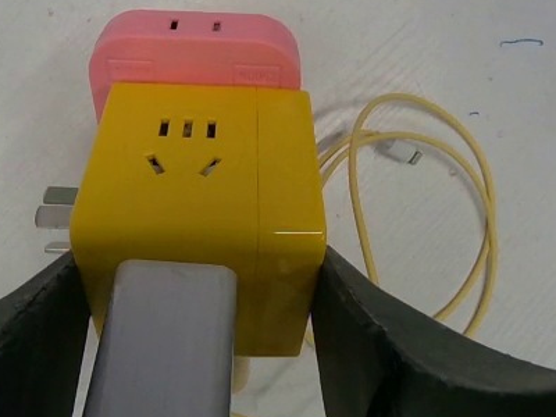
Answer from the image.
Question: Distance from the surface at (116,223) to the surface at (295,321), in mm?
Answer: approx. 52 mm

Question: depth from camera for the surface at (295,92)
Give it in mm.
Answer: approx. 155 mm

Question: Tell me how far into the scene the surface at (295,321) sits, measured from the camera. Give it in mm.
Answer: approx. 140 mm

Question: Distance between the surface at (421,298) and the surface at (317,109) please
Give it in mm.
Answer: approx. 105 mm

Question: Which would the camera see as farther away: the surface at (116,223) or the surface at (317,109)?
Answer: the surface at (317,109)

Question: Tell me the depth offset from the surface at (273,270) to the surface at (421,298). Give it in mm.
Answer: approx. 147 mm

